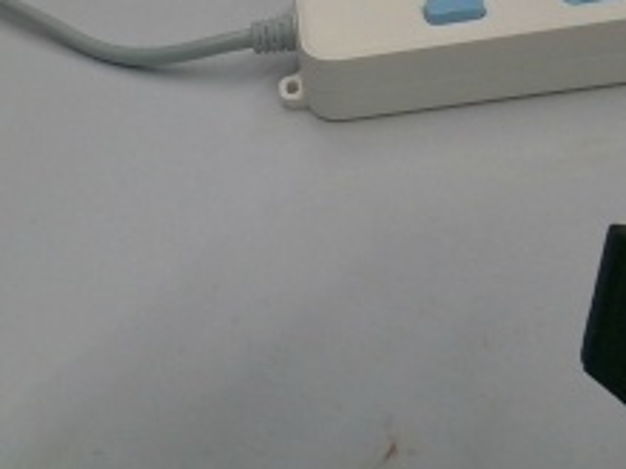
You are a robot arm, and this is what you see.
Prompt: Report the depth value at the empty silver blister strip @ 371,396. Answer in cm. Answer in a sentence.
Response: The camera can't see the empty silver blister strip from here.

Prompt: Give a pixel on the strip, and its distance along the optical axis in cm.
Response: 559,7, 20.3 cm

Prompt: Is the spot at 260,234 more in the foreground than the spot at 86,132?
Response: yes

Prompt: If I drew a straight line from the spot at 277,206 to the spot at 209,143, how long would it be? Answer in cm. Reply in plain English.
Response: Straight-line distance, the spot at 277,206 to the spot at 209,143: 4.0 cm.

